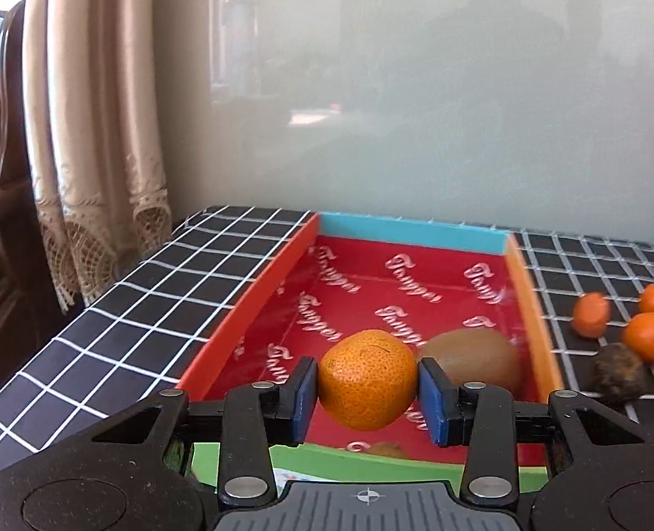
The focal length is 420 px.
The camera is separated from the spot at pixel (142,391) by 10 inches.
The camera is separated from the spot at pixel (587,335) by 11 inches.
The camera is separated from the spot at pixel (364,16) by 18 inches.
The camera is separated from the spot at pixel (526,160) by 19 inches.
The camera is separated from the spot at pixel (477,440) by 3 inches.
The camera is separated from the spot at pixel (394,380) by 5 inches.
